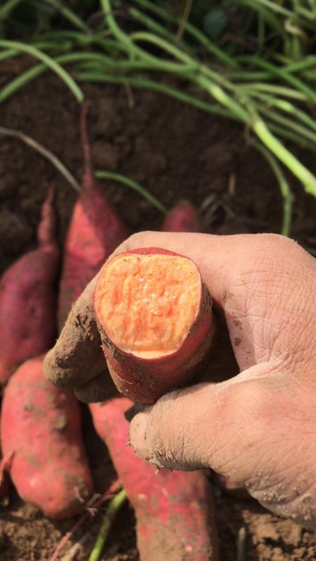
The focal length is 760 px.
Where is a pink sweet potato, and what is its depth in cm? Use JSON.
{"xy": [86, 234], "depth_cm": 52.6}
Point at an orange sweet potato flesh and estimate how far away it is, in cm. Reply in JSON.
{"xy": [153, 322], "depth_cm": 32.3}
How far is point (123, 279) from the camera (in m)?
0.331
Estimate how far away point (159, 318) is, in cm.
32.3
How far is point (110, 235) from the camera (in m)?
0.525
